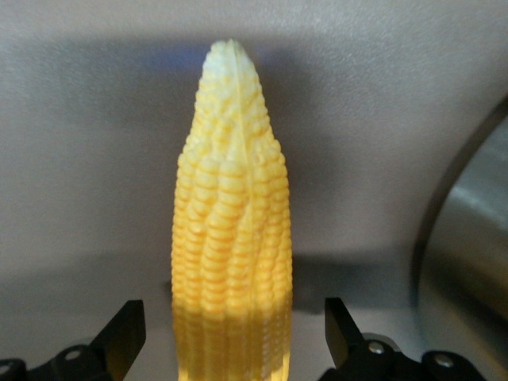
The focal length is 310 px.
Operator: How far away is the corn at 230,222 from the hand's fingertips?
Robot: Distance is 8.4 centimeters.
